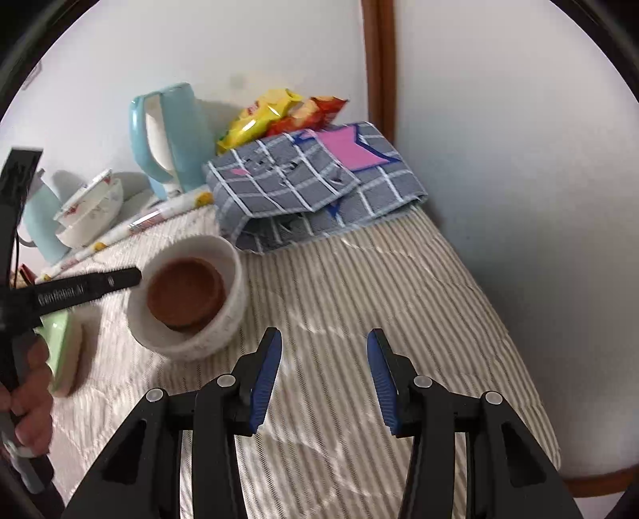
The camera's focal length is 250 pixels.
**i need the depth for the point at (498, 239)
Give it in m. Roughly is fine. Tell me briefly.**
0.31 m, roughly.

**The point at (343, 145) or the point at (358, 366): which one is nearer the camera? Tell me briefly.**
The point at (358, 366), by the look of it.

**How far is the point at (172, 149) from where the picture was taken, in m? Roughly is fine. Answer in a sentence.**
The point at (172, 149) sits about 0.30 m away.

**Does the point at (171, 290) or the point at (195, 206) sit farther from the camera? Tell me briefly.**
The point at (195, 206), I'd say.

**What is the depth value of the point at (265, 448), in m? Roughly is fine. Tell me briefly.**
Estimated at 0.15 m.

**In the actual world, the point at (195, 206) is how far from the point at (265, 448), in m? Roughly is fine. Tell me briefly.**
Around 0.35 m, point to point.

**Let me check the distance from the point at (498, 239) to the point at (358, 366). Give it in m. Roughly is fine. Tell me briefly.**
About 0.29 m.

